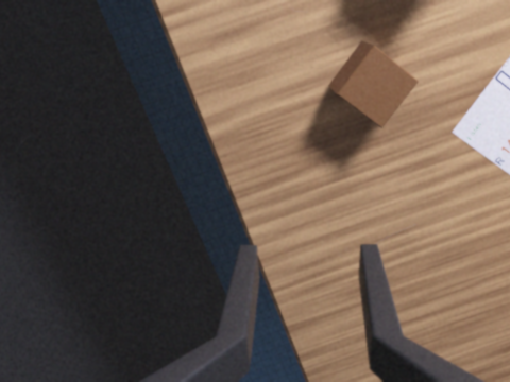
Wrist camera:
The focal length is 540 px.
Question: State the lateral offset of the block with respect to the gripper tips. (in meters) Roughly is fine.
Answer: 0.03 meters right

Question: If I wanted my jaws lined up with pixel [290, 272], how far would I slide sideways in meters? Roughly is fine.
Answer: 0.01 meters left

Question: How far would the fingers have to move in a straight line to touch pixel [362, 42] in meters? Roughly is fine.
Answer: 0.14 meters

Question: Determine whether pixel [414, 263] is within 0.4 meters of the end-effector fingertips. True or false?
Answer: True

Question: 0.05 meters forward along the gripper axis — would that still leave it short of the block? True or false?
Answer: True

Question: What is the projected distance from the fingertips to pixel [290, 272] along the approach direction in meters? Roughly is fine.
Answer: 0.11 meters

